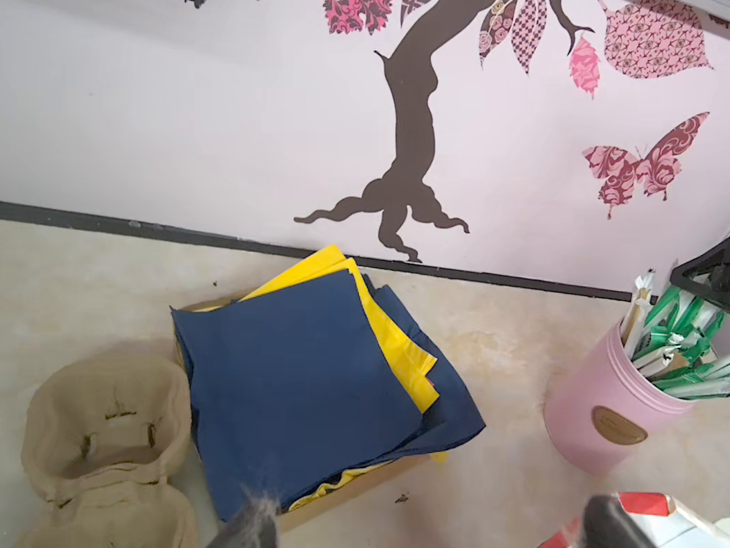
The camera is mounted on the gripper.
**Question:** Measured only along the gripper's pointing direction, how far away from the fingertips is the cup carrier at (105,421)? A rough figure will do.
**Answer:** 24 cm

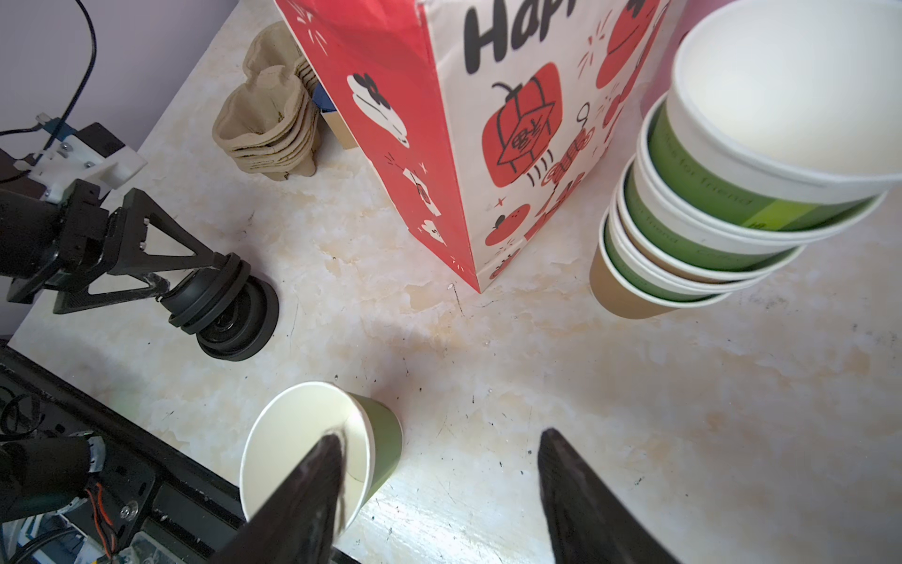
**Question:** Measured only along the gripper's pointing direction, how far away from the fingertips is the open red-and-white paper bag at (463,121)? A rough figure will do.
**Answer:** 6 cm

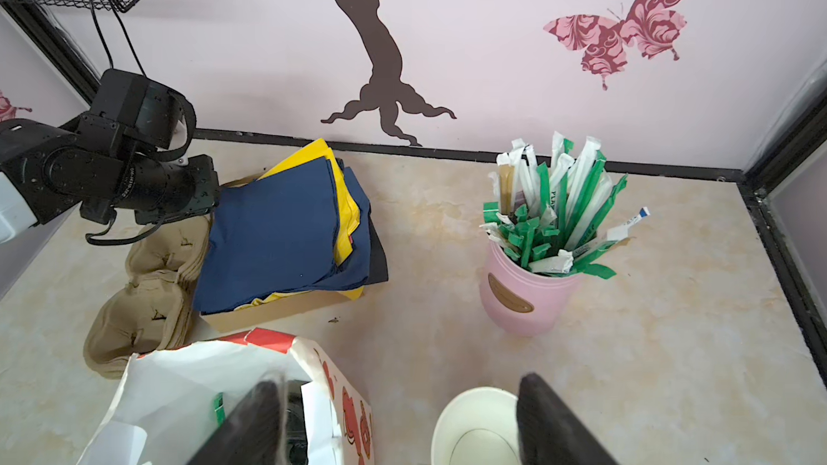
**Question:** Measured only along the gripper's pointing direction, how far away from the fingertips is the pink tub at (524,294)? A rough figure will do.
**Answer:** 24 cm

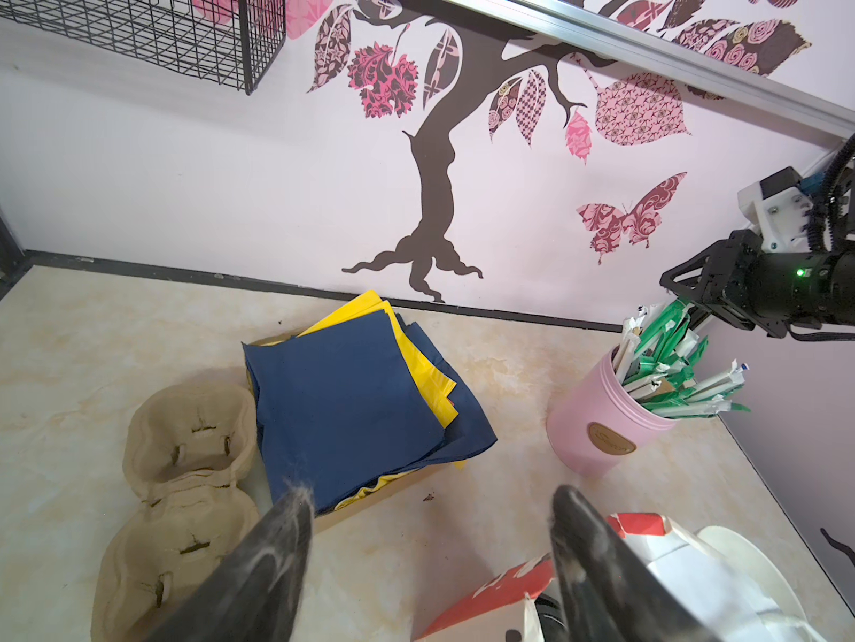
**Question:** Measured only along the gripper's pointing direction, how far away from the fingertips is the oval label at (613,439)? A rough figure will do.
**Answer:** 26 cm

